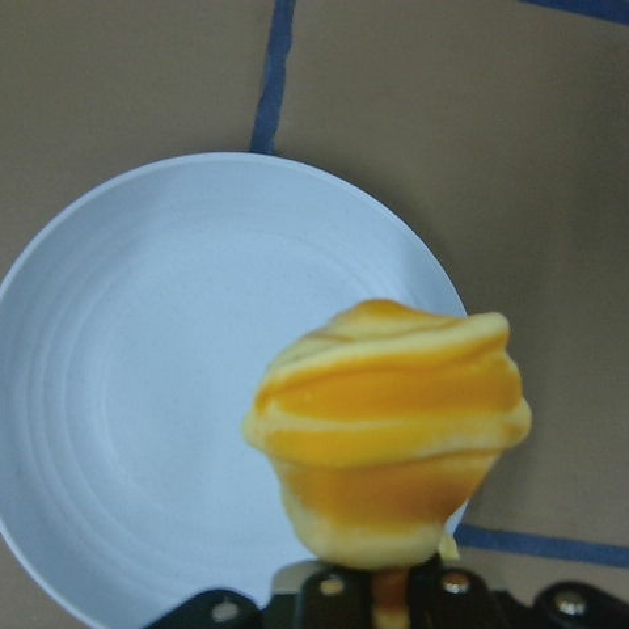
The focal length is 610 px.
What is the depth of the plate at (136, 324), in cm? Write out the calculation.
Actual size: about 19.5 cm
Edge pixels: (48, 591), (313, 169)
Size in the image = sqrt((313 - 48)^2 + (591 - 169)^2) = 498 px
Depth = focal length * actual size / size in the image = 610 * 19.5 / 498 = 23.9 cm
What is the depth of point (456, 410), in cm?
12.6
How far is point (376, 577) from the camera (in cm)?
12.5
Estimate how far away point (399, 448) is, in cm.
12.4
